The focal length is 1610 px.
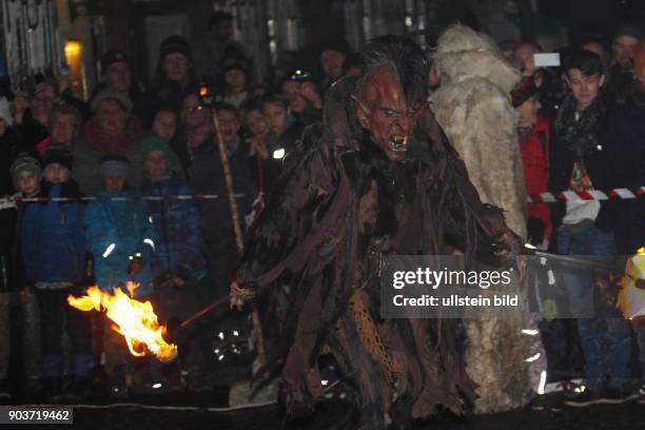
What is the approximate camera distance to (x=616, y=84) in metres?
11.4

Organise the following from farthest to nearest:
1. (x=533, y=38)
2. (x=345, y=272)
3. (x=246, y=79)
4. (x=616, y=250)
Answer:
(x=533, y=38), (x=246, y=79), (x=616, y=250), (x=345, y=272)

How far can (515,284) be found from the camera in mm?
10086

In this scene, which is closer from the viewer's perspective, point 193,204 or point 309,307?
point 309,307

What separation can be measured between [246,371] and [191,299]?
2.31 feet

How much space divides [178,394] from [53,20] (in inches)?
284

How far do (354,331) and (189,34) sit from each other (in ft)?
43.2

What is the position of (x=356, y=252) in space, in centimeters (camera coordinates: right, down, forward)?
(19, 21, 898)

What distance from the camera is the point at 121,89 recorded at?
46.5 feet

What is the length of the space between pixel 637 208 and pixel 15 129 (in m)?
5.16

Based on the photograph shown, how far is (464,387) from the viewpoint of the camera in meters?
9.34

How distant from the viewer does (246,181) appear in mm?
12602

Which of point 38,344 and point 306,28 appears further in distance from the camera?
point 306,28

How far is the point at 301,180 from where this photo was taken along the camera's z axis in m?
8.95

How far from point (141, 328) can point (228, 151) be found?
3452mm

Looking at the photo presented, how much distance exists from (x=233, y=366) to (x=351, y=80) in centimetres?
400

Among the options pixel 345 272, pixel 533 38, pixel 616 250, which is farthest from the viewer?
pixel 533 38

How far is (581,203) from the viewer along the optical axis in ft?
36.9

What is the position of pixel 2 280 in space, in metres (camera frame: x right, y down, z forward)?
(-2.49, 0.51, 12.53)

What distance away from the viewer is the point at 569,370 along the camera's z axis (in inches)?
444

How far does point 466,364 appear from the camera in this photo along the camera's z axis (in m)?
10.2

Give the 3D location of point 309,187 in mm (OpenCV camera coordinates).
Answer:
(-73, -155, 8953)
